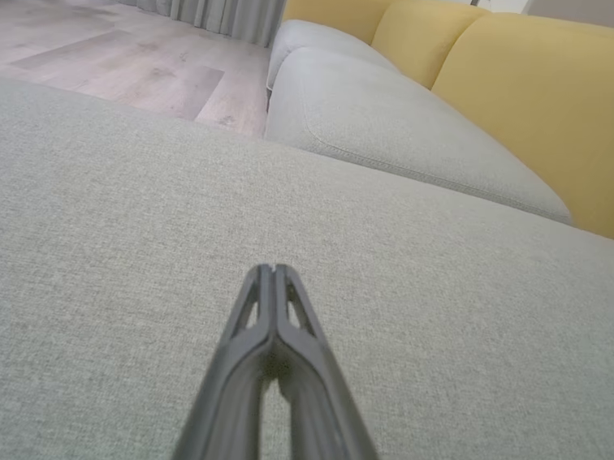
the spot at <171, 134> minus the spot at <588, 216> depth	-0.424 m.
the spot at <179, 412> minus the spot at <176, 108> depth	-1.384 m.
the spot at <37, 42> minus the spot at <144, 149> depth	1.361 m.
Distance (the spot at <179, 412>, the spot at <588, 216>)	0.881 m.
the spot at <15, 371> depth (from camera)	0.145 m.
